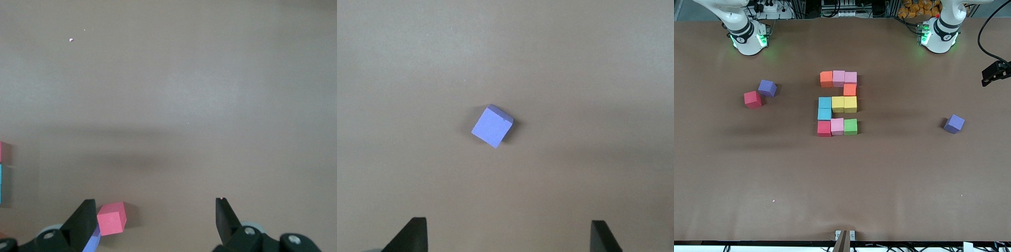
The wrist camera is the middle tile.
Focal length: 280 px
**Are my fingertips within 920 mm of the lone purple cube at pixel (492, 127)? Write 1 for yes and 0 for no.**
1

